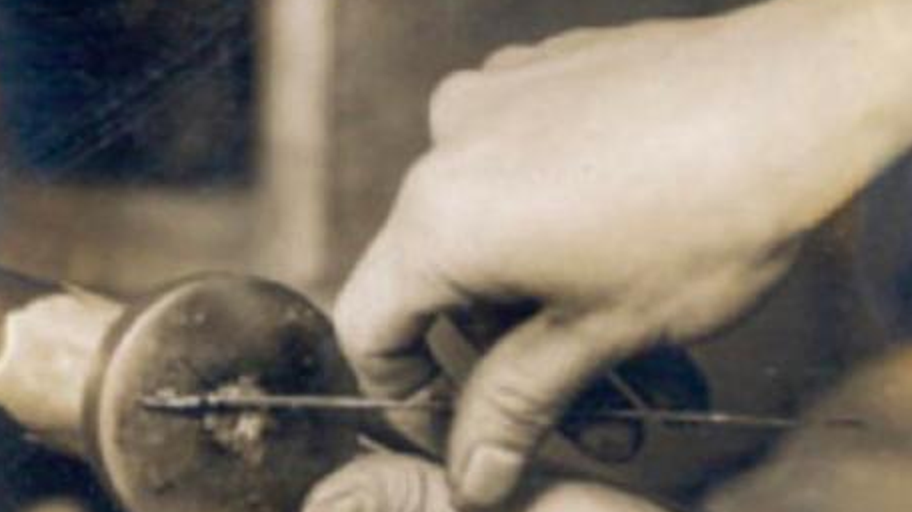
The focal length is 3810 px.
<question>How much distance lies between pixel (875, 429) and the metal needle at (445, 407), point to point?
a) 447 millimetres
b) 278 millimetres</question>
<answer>b)</answer>
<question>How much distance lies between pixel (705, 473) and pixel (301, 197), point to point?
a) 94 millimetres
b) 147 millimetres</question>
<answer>b)</answer>
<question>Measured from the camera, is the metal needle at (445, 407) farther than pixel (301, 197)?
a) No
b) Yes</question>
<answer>a)</answer>
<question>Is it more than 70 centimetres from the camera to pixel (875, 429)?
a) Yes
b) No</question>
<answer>a)</answer>
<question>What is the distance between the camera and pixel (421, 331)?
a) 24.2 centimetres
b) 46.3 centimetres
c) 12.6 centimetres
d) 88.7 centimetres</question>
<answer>d)</answer>
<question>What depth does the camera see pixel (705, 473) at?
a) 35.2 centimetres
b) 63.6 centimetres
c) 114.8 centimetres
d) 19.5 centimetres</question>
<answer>c)</answer>
